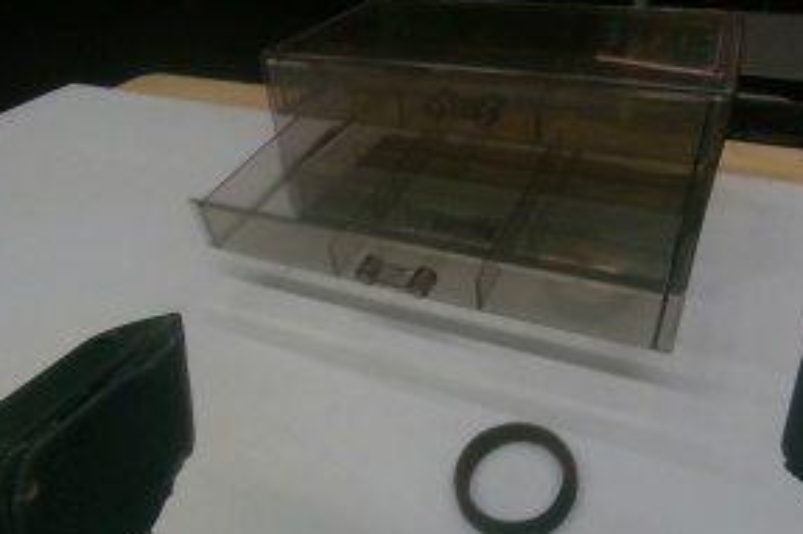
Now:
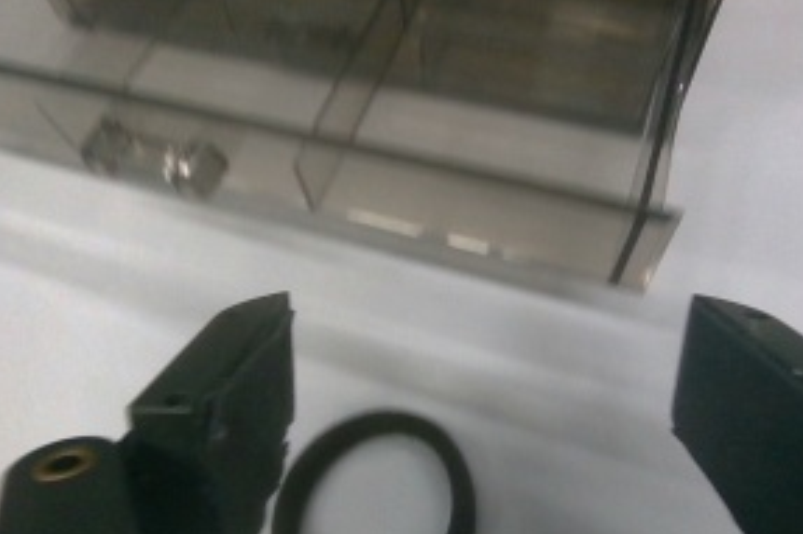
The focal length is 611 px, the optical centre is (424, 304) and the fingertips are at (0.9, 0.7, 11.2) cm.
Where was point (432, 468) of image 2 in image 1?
[547, 459]
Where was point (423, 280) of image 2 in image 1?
[533, 363]
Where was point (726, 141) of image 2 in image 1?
[722, 295]
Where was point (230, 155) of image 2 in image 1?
[438, 273]
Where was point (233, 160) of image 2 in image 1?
[439, 277]
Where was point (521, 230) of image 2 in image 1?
[595, 320]
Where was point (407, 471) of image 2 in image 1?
[532, 458]
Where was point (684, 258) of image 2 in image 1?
[699, 356]
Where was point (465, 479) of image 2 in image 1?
[570, 461]
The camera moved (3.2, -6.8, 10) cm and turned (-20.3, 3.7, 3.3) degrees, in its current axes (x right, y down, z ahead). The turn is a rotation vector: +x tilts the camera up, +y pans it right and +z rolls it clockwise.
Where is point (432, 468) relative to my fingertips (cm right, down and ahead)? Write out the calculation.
Match in image 1: (547, 459)
Lens distortion: small
Without the rotation = (547, 459) rotated by (20.3, -3.7, -3.3) degrees = (506, 233)
Parallax in y = 233 − 468 = -235 px
Pixels from centre = 233 − 304 = -71 px
Depth = (focal length × move down − pixels from centre × move ahead) / parallax = (611 × (-6.8) − (-71) × 10) / (-235) = (-4154.8 − (-710)) / (-235) = -3444.8 / (-235) = 14.7 cm
Right of the camera = (x − centre x) × depth / focal length = (432 − 424) × 14.7 / 611 = 0.2 cm
Down from the camera = (y − centre y) × depth / focal length = (468 − 304) × 14.7 / 611 = 3.9 cm
From the fingertips = (right, down, depth) − fingertips = (0.2, 3.9, 14.7) − (0.9, 0.7, 11.2) = (-0.7, 3.2, 3.5) cm
Would closing now pinch that exact spot? no
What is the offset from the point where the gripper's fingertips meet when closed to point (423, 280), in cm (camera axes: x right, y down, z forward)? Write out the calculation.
Match in image 1: (533, 363)
Lens distortion: small
Without the rotation = (533, 363) rotated by (20.3, -3.7, -3.3) degrees = (492, 138)
Parallax in y = 138 − 280 = -142 px
Pixels from centre = 138 − 304 = -166 px
Depth = (focal length × move down − pixels from centre × move ahead) / parallax = (611 × (-6.8) − (-166) × 10) / (-142) = (-4154.8 − (-1660)) / (-142) = -2494.8 / (-142) = 17.6 cm
Right of the camera = (x − centre x) × depth / focal length = (423 − 424) × 17.6 / 611 = 0.0 cm
Down from the camera = (y − centre y) × depth / focal length = (280 − 304) × 17.6 / 611 = -0.7 cm
From the fingertips = (right, down, depth) − fingertips = (0.0, -0.7, 17.6) − (0.9, 0.7, 11.2) = (-0.9, -1.4, 6.4) cm
Would closing now pinch that exact spot? no
